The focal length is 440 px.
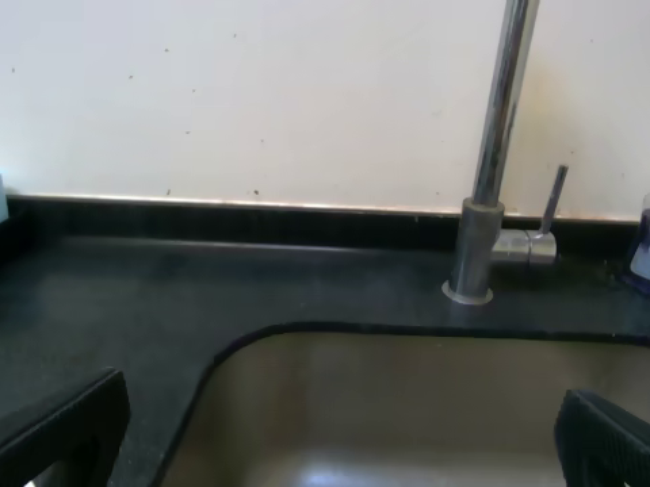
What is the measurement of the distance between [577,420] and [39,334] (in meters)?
0.41

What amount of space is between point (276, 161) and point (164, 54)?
0.15m

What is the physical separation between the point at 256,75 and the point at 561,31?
296 mm

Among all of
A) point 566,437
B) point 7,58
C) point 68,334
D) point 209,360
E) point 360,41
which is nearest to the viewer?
point 566,437

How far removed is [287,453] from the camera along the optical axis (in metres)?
0.43

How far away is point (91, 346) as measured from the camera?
1.183 ft

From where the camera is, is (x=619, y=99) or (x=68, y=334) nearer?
(x=68, y=334)

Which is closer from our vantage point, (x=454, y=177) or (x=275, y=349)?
(x=275, y=349)

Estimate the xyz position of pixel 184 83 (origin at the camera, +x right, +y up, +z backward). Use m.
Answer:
(-0.141, 0.162, -0.453)

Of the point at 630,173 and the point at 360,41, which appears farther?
the point at 630,173

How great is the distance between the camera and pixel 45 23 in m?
0.44

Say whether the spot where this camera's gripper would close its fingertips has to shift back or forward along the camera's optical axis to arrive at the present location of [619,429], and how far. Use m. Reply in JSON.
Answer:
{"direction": "back", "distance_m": 0.024}

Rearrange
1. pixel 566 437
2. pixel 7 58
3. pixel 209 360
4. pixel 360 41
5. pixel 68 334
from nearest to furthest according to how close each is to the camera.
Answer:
pixel 566 437
pixel 209 360
pixel 68 334
pixel 360 41
pixel 7 58

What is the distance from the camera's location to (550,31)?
413 millimetres

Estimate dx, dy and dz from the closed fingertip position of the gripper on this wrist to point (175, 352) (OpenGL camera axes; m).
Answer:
(-0.121, -0.054, -0.252)

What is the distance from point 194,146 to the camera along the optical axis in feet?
1.58

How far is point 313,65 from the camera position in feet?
1.44

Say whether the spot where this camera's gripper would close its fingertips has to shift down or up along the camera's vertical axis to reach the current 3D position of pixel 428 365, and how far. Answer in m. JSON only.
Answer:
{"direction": "down", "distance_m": 0.079}

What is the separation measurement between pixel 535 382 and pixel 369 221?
8.96 inches

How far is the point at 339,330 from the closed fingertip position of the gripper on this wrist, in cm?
29.3

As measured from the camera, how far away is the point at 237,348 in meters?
0.36

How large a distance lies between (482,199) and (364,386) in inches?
7.86

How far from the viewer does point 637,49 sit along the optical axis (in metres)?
0.41

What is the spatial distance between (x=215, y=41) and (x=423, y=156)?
0.24 meters

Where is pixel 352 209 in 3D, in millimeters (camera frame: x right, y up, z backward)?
(31, 38, -488)

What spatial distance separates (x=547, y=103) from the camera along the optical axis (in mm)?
440

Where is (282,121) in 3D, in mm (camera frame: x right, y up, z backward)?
(-44, 127, -462)
